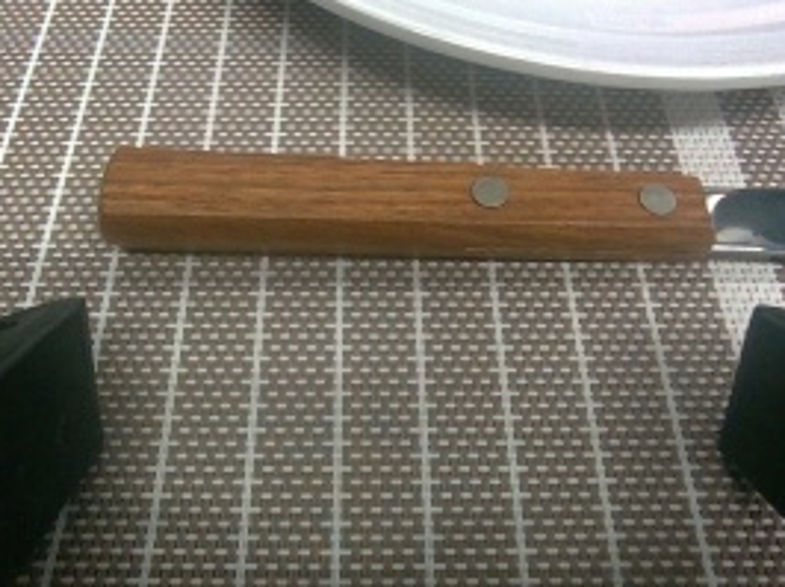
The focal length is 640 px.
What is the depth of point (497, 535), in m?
0.089
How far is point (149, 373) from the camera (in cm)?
9.9
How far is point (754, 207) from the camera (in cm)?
11.0
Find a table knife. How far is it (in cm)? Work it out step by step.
Pixel: (187, 202)
Endpoints: (536, 257), (540, 168)
Span in the image = sqrt((540 - 536)**2 + (257 - 168)**2) = 89 px
Real span ~ 1.4 cm
Distance = focal length * real span / span in the image = 640 * 1.4 / 89 = 10.1 cm
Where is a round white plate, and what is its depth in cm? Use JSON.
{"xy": [680, 19], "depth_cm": 13.2}
